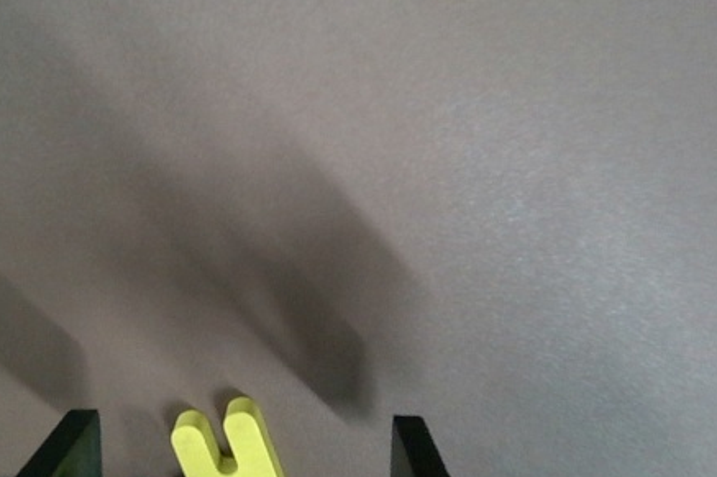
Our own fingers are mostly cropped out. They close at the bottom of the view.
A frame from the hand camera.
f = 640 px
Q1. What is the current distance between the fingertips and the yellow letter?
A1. 9 mm

